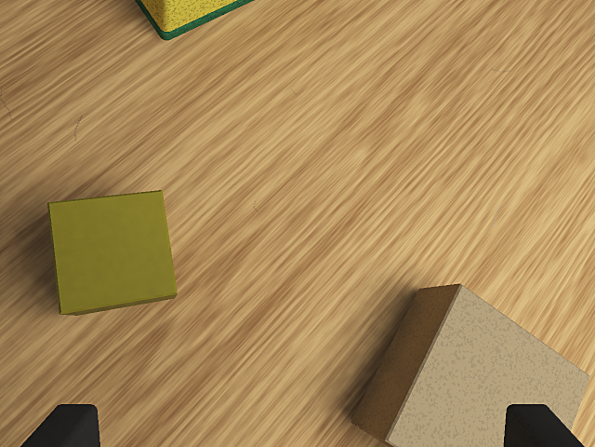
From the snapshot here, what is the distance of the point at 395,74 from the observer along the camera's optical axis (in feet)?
0.820

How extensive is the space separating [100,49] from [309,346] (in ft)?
0.521

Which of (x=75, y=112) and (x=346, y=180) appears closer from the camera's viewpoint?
(x=75, y=112)

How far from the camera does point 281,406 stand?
0.202 meters

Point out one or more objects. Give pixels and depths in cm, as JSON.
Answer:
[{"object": "box", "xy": [462, 375], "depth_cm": 18.9}, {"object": "cube", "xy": [111, 252], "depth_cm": 16.0}]

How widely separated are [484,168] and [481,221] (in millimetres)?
29

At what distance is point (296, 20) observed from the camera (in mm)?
240

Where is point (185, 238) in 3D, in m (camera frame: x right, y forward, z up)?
(-0.048, 0.204, -0.007)

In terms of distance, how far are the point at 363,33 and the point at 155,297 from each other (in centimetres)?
17.2

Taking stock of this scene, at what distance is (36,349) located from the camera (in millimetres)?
182

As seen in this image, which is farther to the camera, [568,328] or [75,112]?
[568,328]

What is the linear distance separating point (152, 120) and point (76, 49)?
0.044 meters

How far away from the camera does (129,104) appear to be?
0.685 feet

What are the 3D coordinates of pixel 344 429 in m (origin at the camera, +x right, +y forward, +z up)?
(0.020, 0.207, -0.089)

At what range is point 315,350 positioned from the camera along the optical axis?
0.691 ft

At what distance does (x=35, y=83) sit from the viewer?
200 mm

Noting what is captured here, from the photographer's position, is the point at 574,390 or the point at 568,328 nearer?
the point at 574,390

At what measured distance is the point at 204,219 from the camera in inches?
8.20
